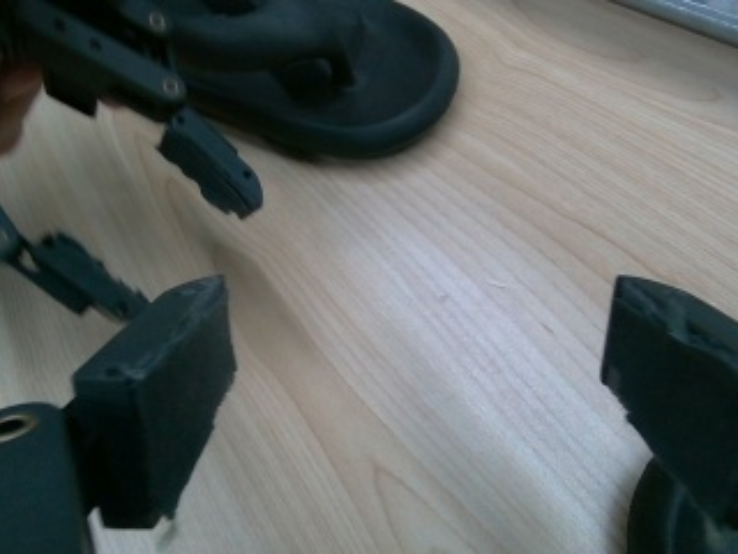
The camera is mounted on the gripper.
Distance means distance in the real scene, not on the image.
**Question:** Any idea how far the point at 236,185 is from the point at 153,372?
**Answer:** About 0.118 m

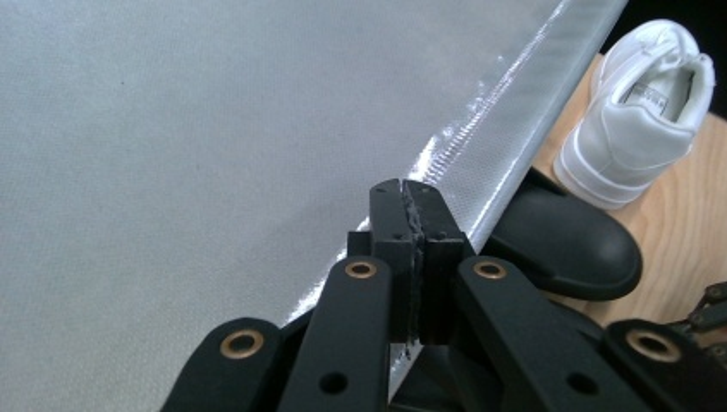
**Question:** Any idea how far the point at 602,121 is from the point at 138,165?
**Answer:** About 0.342 m

